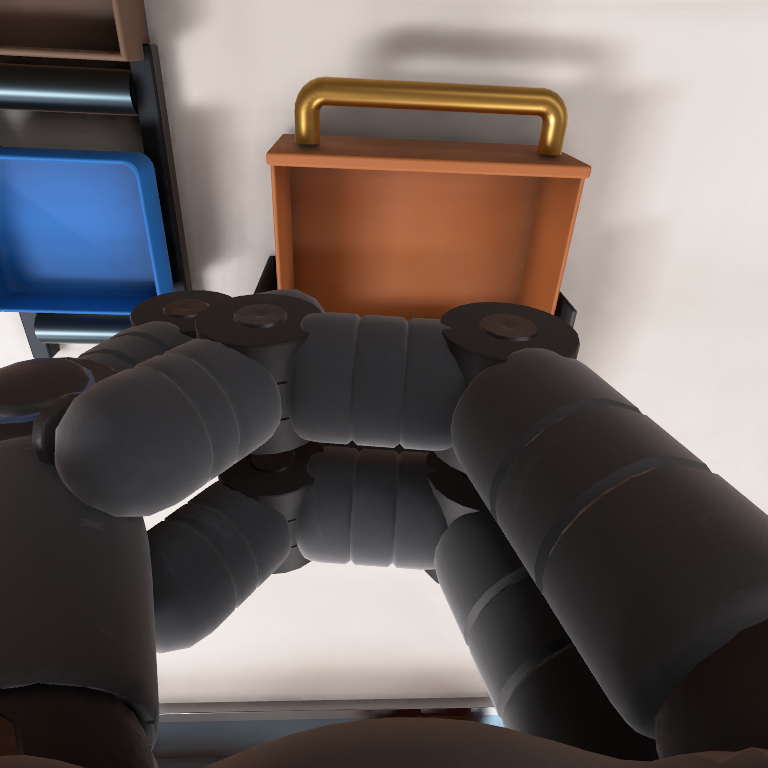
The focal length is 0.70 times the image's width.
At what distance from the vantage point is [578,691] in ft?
0.232

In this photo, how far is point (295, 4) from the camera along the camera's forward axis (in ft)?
1.205

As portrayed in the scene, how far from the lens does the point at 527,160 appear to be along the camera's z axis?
0.348 metres

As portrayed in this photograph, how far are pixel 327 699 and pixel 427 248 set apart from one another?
0.686 meters

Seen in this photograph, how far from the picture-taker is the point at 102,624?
6.0 centimetres

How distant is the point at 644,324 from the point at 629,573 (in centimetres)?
50.6

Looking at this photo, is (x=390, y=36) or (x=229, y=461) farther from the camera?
(x=390, y=36)

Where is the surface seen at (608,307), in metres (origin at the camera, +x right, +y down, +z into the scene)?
(0.202, -0.069, 0.494)

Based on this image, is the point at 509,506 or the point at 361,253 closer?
the point at 509,506

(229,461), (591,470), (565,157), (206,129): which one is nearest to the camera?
(591,470)

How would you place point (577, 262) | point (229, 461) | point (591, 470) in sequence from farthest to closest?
point (577, 262) → point (229, 461) → point (591, 470)

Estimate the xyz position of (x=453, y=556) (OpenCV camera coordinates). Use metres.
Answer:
(0.012, 0.030, 0.095)

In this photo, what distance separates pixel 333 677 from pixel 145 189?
2.254ft

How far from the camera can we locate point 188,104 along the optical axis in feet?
1.297

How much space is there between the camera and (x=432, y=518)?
10.1 centimetres

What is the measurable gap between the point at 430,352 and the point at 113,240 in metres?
0.402

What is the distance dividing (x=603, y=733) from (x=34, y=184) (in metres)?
0.463

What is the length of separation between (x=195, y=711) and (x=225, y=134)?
2.522ft

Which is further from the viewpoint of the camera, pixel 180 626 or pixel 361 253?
pixel 361 253

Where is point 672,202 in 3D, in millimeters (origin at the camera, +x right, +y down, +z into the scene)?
(236, -148, 448)

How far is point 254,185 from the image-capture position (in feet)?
1.398

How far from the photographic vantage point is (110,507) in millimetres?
72

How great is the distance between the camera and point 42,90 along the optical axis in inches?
14.27
